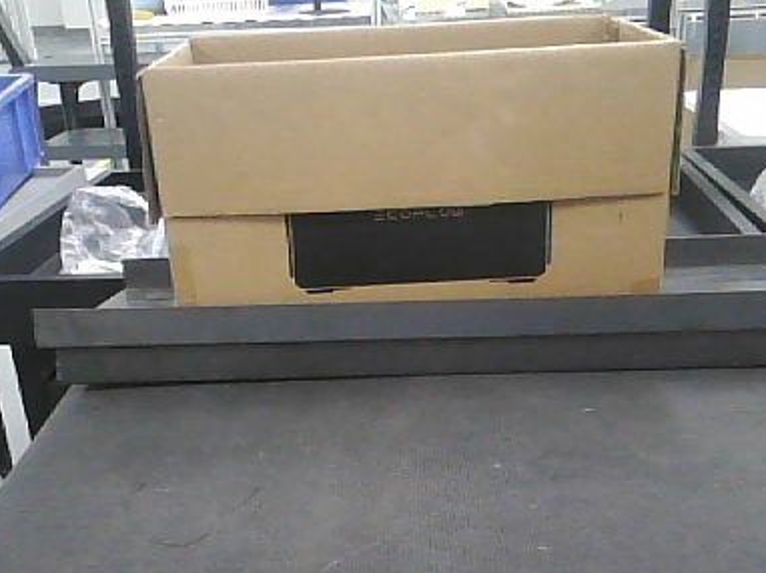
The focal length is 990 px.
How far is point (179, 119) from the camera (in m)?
0.838
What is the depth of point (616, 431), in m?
0.816
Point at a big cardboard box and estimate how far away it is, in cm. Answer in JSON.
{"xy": [450, 161], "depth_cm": 85.8}
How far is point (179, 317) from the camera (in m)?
0.902
